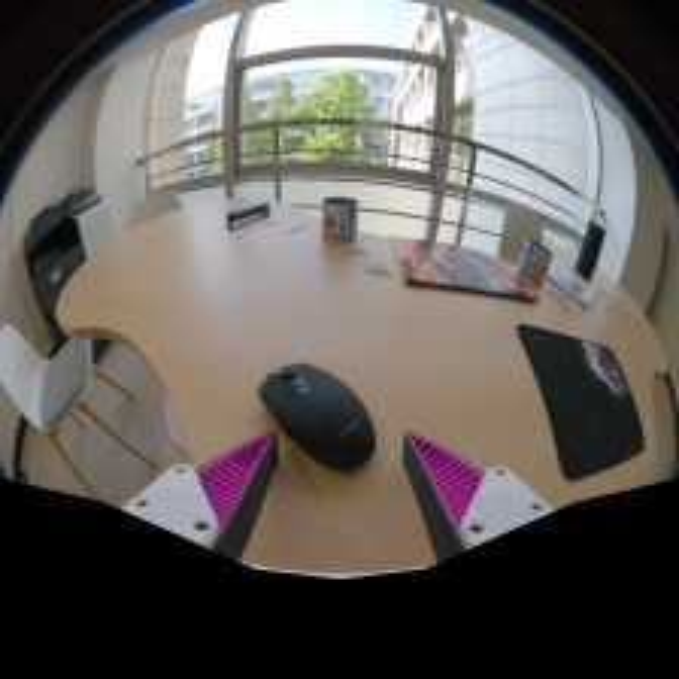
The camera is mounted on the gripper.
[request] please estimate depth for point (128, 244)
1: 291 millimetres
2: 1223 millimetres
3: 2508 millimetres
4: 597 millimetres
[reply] 4: 597 millimetres
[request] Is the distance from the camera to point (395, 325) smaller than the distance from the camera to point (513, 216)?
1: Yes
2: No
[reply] 1: Yes
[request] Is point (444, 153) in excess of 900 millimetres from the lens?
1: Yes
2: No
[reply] 1: Yes
